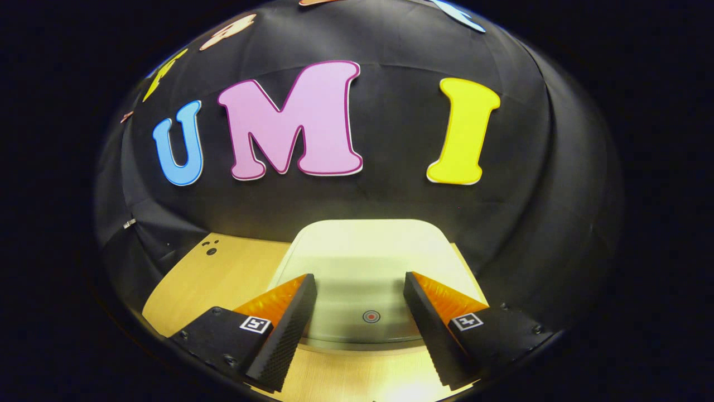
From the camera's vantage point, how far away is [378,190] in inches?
16.81

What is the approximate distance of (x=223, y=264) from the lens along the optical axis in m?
0.51

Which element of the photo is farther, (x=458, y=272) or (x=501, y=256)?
(x=501, y=256)

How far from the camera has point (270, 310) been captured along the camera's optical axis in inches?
3.29

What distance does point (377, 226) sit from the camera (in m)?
0.26

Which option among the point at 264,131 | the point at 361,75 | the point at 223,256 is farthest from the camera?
the point at 223,256

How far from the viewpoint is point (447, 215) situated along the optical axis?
46.8 centimetres

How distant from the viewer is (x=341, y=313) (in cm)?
12.7

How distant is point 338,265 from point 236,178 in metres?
0.42

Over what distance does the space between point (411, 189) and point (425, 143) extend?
13.3 cm

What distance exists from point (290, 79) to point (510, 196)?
68.5 cm

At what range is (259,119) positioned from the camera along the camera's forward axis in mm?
315

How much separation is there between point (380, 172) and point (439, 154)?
146 millimetres

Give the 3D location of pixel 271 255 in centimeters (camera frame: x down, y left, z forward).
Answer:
(20.3, 31.4, 58.0)

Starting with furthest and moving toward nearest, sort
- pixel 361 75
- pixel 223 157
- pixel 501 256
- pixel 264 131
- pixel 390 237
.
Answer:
1. pixel 501 256
2. pixel 223 157
3. pixel 264 131
4. pixel 361 75
5. pixel 390 237

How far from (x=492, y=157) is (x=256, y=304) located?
52.9 centimetres

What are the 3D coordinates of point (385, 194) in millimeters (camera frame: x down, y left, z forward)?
(-34, -70, 435)

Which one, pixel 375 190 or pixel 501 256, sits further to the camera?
pixel 501 256

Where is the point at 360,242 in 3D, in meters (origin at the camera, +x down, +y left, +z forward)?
(0.052, -0.004, 0.228)

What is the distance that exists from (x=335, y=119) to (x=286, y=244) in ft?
1.78

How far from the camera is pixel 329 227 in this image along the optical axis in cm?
26.1

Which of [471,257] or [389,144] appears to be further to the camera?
[471,257]

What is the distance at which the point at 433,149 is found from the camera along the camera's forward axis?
1.160 feet
